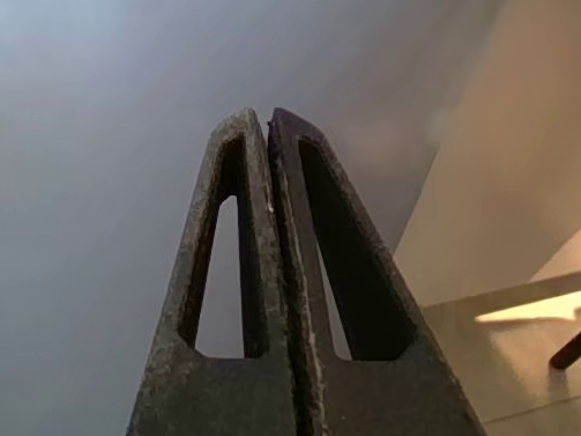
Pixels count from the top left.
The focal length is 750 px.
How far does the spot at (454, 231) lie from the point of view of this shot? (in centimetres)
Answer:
106.6
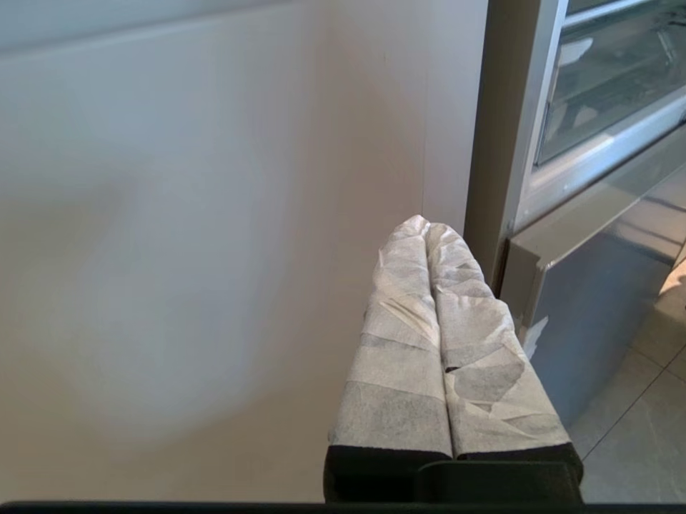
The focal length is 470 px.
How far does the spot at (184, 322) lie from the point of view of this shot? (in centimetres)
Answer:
34.5
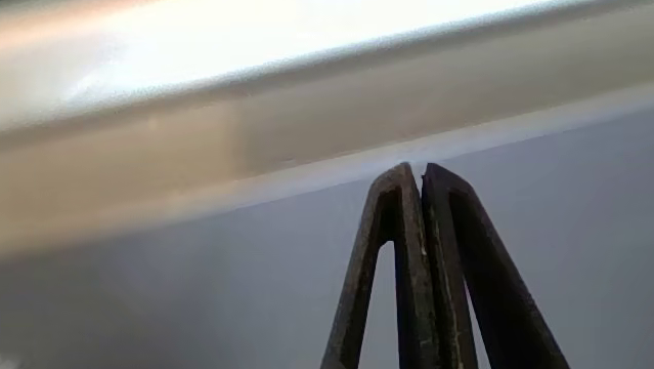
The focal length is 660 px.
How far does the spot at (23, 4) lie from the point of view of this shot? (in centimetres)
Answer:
29.4
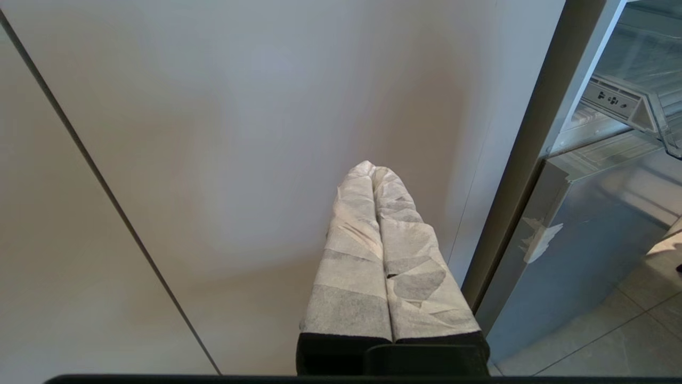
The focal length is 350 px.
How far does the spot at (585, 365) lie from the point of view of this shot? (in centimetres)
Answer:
106.7
